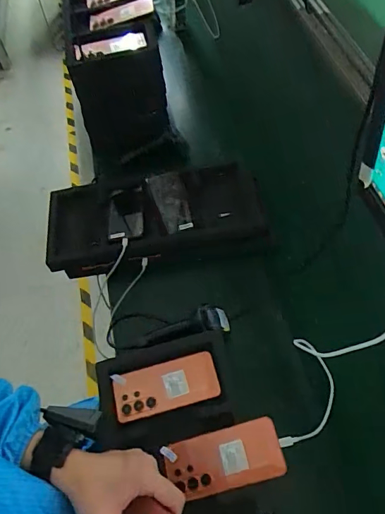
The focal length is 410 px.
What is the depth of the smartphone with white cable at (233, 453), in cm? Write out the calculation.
Edge pixels: (167, 477), (280, 444)
True size across the line of sight ~ 17.3 cm
Size in the image = sqrt((280 - 167)**2 + (477 - 444)**2) = 118 px
Depth = focal length * true size / size in the image = 410 * 17.3 / 118 = 60.1 cm
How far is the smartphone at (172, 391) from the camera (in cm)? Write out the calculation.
Edge pixels: (114, 400), (216, 373)
True size across the line of sight ~ 17.5 cm
Size in the image = sqrt((216 - 114)**2 + (400 - 373)**2) = 106 px
Depth = focal length * true size / size in the image = 410 * 17.5 / 106 = 67.7 cm
